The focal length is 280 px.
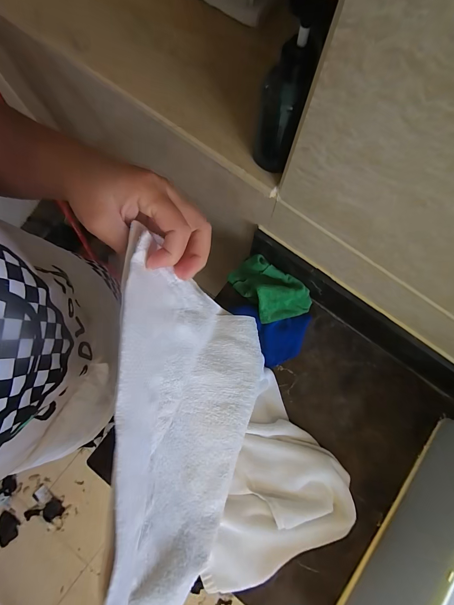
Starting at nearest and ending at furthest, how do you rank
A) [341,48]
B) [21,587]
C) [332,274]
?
[341,48] < [332,274] < [21,587]

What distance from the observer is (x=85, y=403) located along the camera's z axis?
0.348m

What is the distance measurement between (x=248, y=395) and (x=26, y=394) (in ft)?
1.006

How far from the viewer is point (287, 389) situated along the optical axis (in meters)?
0.527

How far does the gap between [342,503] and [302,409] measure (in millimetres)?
152

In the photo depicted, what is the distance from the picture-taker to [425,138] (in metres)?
0.225

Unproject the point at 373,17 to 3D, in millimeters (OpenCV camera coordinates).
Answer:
(96, -185, 187)

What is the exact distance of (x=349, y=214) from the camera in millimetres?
337

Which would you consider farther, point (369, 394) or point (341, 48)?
point (369, 394)

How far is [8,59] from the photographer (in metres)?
0.568

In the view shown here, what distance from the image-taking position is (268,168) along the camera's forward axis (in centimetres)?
39.2

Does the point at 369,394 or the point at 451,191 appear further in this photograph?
the point at 369,394

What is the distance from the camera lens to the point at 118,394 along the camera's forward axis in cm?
17.1

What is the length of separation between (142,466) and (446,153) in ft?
1.107

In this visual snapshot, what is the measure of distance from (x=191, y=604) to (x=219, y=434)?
1.065 metres

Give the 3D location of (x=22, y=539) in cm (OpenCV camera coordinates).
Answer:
(-76.5, 88.9, 101.4)

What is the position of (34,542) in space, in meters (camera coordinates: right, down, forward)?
(-0.719, 0.896, 1.011)

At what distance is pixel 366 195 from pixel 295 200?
101 millimetres

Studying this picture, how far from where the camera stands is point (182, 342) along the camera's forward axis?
0.911 feet

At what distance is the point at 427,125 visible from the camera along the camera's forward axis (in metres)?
0.218

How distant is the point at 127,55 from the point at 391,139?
463 millimetres

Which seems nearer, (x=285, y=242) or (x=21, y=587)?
(x=285, y=242)

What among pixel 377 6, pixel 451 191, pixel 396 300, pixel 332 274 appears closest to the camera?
pixel 377 6
